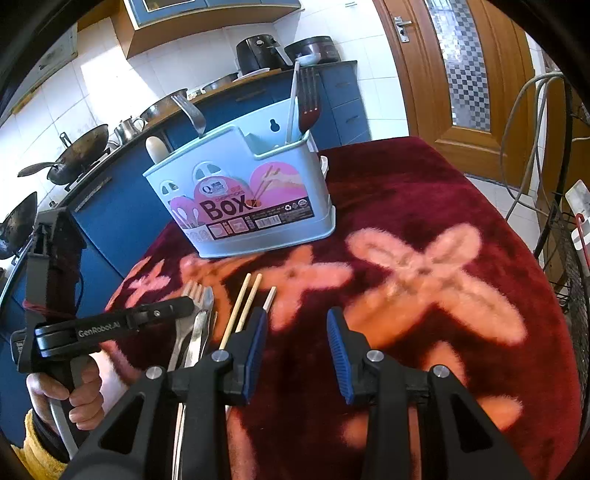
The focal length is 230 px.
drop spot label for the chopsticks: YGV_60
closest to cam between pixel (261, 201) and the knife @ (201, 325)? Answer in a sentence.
Weighing pixel (261, 201) against the knife @ (201, 325) for camera distance, the nearer is the knife @ (201, 325).
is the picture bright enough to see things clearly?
yes, the room is well lit and most things look clear.
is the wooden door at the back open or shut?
the wooden door looks shut.
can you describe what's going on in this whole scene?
it's a kitchen with a table covered in a dark red cloth with orange flowers, holding a light blue utensil holder and a bunch of chopsticks and metal cutlery. a black gripper reaches in from the bottom, and a hand is holding another black tool on the left. behind the table there are blue cabinets, white tiles and a wooden door.
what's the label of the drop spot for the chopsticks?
YGV_60
